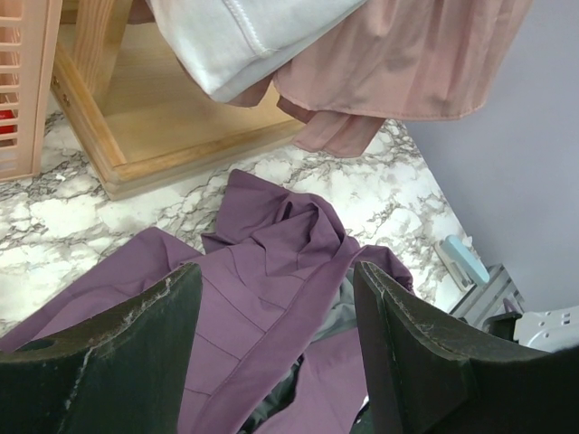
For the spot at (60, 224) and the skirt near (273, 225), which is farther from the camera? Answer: From the camera's viewpoint, the farther of the spot at (60, 224) and the skirt near (273, 225) is the skirt near (273, 225).
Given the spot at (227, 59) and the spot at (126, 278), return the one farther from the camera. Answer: Of the spot at (227, 59) and the spot at (126, 278), the one with the larger depth is the spot at (126, 278).
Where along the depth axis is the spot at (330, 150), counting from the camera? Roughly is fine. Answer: Along the camera's viewing axis, the spot at (330, 150) is 407 mm out.
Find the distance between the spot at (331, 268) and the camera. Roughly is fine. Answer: In camera coordinates, the spot at (331, 268) has a depth of 424 mm.
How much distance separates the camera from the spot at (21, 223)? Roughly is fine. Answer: The camera is separated from the spot at (21, 223) by 368 mm.
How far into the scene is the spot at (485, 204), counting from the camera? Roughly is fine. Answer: The picture puts the spot at (485, 204) at a depth of 792 mm.
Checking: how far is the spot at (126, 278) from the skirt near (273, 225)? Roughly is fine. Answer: The Euclidean distance from the spot at (126, 278) to the skirt near (273, 225) measures 177 mm.
